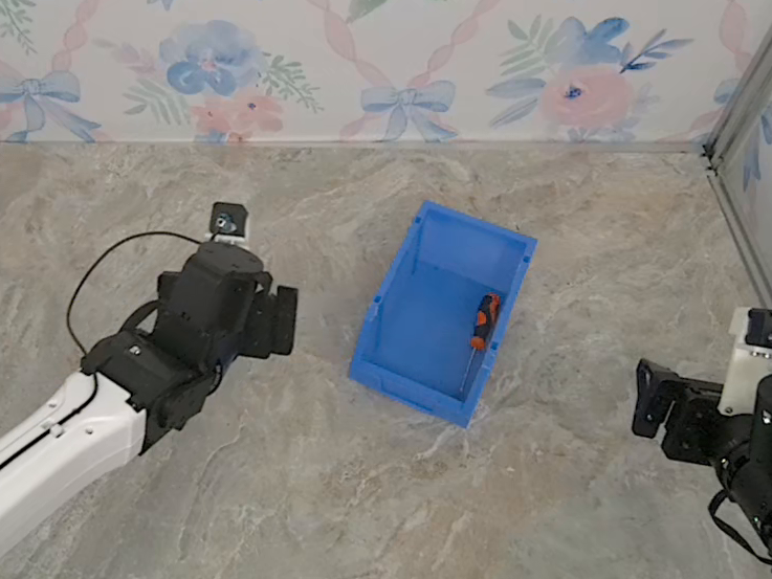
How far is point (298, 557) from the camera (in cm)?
84.7
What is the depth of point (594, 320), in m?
1.030
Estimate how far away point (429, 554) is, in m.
0.846
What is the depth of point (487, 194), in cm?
117.0
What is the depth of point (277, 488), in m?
0.890
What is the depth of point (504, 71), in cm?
115.4
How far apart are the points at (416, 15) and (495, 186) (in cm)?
28.6
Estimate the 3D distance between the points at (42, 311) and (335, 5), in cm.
57.0
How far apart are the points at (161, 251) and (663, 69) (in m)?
0.774
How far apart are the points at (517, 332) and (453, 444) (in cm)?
18.4
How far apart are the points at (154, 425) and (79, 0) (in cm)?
69.4
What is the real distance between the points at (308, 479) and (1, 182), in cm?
65.0
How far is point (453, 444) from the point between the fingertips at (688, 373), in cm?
28.7
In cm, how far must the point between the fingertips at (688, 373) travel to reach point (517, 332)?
28.7
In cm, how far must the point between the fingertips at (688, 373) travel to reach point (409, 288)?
38.1
